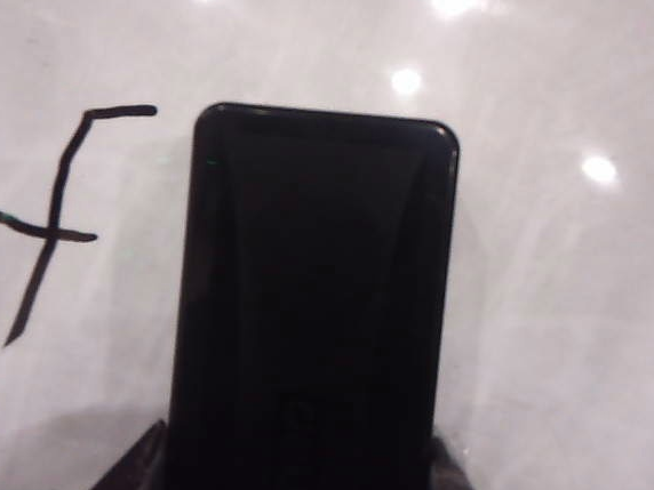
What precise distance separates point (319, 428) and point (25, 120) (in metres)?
0.09

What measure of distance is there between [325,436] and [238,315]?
26mm

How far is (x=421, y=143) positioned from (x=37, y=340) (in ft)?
0.30

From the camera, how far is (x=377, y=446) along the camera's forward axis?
8.8 cm

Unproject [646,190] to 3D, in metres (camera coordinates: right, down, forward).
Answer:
(0.070, -0.012, 0.113)

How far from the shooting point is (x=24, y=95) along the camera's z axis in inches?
4.55

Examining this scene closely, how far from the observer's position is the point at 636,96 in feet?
0.37

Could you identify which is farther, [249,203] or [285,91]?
[285,91]

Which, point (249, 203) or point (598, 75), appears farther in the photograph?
point (598, 75)

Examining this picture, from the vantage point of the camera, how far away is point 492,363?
0.374 feet

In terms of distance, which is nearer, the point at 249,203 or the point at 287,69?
the point at 249,203

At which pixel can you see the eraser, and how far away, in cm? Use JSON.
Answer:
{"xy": [313, 314], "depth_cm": 9.1}

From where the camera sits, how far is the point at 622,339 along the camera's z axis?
4.46 inches

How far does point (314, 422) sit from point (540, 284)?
5.8 centimetres

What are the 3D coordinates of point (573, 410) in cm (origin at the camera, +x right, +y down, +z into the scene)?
(5.4, 3.7, 11.4)

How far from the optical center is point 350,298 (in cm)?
9.0

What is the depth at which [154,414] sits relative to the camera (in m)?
0.12

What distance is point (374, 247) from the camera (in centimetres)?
9.0
